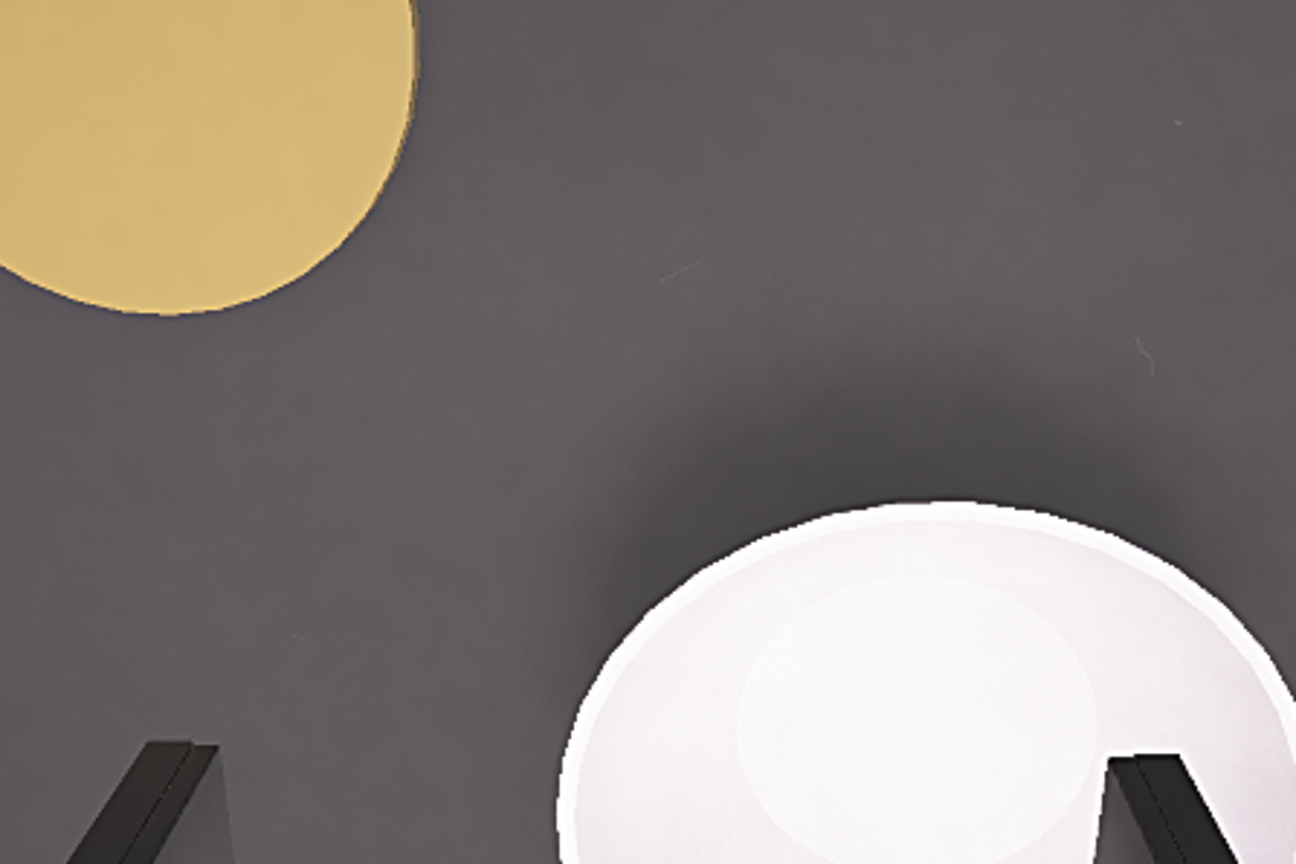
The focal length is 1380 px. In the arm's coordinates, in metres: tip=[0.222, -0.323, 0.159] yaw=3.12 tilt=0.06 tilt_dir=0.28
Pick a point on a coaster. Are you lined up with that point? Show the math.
Coaster: at (131, 73)
Spot straight below the gripper: (736, 311)
Gap right in the picture ≈ -0.104 m
Gap up in the picture ≈ 0.041 m
Picture right, in the arm's axes = (cos(yaw), sin(yaw)) = (cos(3.12), sin(3.12)) = (-1.000, 0.022)
Picture up, in the arm's axes = (-sin(yaw), cos(yaw)) = (-0.022, -1.000)
Move = gap right × picture right + gap up × picture up = -0.104 × (-1.000, 0.022) + 0.041 × (-0.022, -1.000) = (0.103, -0.043) m
Target = tip + move = (0.222, -0.323) + (0.103, -0.043) = (0.325, -0.366) m
Distance to move = √(0.103² + (-0.043)²) = 0.112 m
Lined up (within 0.02 m)? 0.112 ≥ 0.02, so no
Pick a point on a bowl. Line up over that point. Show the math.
Bowl: at (917, 732)
Spot straight below the gripper: (736, 311)
Gap right in the picture ≈ 0.038 m
Gap up in the picture ≈ -0.084 m
Picture right, in the arm's axes = (cos(yaw), sin(yaw)) = (cos(3.12), sin(3.12)) = (-1.000, 0.022)
Picture up, in the arm's axes = (-sin(yaw), cos(yaw)) = (-0.022, -1.000)
Move = gap right × picture right + gap up × picture up = 0.038 × (-1.000, 0.022) + (-0.084) × (-0.022, -1.000) = (-0.036, 0.085) m
Target = tip + move = (0.222, -0.323) + (-0.036, 0.085) = (0.186, -0.238) m
Distance to move = √((-0.036)² + 0.085²) = 0.092 m
Lined up already (within 0.02 m)? 0.092 ≥ 0.02, so no
